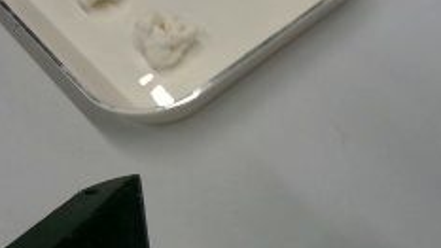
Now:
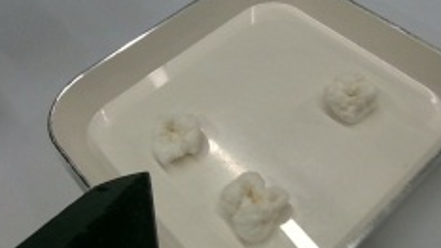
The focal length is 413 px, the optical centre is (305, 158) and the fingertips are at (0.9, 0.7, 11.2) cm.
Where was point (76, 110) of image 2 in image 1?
out of view
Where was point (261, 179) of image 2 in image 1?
[172, 14]
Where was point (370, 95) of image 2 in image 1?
out of view
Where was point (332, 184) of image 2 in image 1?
[238, 27]
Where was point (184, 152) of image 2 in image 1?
out of view
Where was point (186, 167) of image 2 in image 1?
[107, 11]
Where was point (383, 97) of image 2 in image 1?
out of view
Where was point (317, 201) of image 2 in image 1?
[223, 40]
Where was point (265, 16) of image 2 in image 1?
out of view
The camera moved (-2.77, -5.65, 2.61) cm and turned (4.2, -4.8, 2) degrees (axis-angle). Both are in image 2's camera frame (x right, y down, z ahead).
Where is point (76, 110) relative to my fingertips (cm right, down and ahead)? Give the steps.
Match in image 1: out of view, so can't triangulate
Estimated depth ~ 19.4 cm
Right of the camera ~ -10.9 cm
Down from the camera ~ -2.3 cm
Offset = (right, down, depth) - fingertips = (-10.9, -2.3, 19.4) - (0.9, 0.7, 11.2) = (-11.8, -3.0, 8.2) cm
Between the fingers? no
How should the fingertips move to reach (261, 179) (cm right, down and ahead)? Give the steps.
Match in image 1: (172, 14)
Lens distortion: small
Without the rotation = (172, 14) rotated by (-4.2, 4.8, -2) degrees = (208, 54)
Shift in y = 54 - 179 = -125 px
Pixels from centre = 54 - 158 = -104 px
Depth = (focal length * move down - pixels from centre * move ahead) / shift = (413 * (-5.65) - (-104) * 2.61) / (-125) = (-2333.45 - (-271.44)) / (-125) = -2062.01 / (-125) = 16.5 cm
Right of the camera = (x - centre x) * depth / focal length = (261 - 305) * 16.5 / 413 = -1.8 cm
Down from the camera = (y - centre y) * depth / focal length = (179 - 158) * 16.5 / 413 = 0.8 cm
Offset = (right, down, depth) - fingertips = (-1.8, 0.8, 16.5) - (0.9, 0.7, 11.2) = (-2.7, 0.1, 5.3) cm
Between the fingers? no
